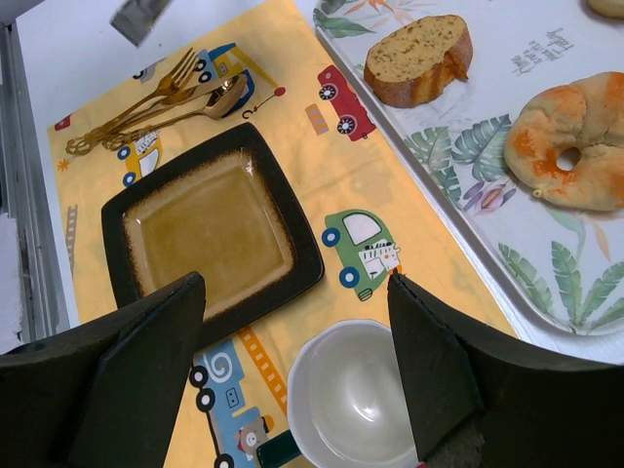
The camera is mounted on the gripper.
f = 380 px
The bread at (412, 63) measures 0.10 meters across.
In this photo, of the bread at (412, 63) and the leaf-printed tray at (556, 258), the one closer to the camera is the leaf-printed tray.
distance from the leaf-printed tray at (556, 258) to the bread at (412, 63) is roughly 0.22 meters
